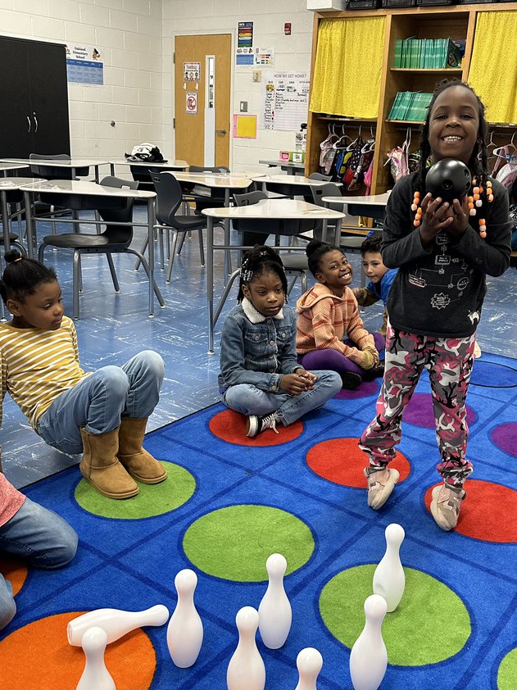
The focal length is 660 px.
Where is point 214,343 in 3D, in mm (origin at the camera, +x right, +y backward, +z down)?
(-218, -3317, -6)

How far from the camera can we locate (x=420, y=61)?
5.90m

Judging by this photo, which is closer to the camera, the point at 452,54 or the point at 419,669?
the point at 419,669

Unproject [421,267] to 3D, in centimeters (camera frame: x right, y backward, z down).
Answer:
(40, -162, -19)

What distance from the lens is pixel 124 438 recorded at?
1.99 m

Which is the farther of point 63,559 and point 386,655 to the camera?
point 63,559

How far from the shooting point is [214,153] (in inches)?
325

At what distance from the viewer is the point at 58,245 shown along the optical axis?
3.74 metres

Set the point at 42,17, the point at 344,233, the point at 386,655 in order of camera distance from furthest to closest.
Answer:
the point at 42,17
the point at 344,233
the point at 386,655

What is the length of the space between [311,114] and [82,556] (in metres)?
5.82

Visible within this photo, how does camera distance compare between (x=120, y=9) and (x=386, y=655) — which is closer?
(x=386, y=655)

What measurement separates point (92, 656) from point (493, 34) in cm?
570

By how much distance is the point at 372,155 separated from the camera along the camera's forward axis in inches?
250

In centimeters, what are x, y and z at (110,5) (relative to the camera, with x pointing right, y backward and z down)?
(-169, -774, -389)

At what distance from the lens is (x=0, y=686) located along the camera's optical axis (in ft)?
4.12

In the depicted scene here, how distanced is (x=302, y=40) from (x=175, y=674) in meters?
7.06

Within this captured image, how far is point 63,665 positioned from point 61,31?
745 centimetres

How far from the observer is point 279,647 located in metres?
1.34

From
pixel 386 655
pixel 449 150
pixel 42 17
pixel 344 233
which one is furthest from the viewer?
pixel 42 17

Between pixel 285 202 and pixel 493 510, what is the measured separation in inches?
88.3

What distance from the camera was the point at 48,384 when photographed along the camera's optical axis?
1.95 metres

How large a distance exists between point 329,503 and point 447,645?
60 centimetres

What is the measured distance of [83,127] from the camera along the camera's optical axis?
25.6 feet
